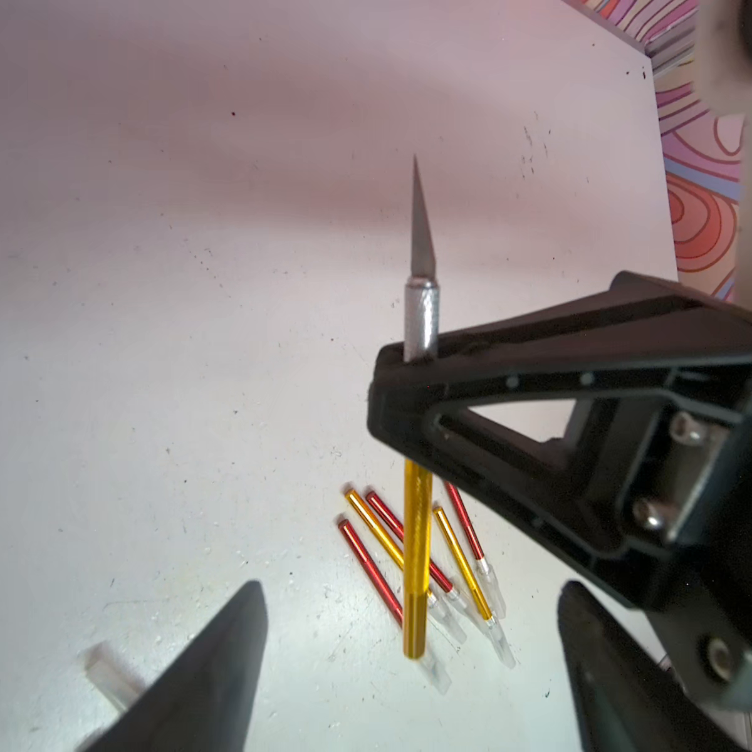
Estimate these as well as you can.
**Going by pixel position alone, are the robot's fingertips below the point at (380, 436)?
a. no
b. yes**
b.

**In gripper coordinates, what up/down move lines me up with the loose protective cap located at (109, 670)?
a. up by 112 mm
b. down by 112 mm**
b.

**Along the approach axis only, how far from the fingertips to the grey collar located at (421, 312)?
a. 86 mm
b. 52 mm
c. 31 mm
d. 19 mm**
c.

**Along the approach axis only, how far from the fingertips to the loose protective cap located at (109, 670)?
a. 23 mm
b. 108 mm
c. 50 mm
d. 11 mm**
c.

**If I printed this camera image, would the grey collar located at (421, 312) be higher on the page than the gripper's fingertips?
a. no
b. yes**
b.

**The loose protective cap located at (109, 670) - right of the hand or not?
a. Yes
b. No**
b.

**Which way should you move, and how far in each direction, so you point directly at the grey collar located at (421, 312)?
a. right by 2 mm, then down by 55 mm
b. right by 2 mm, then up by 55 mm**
b.

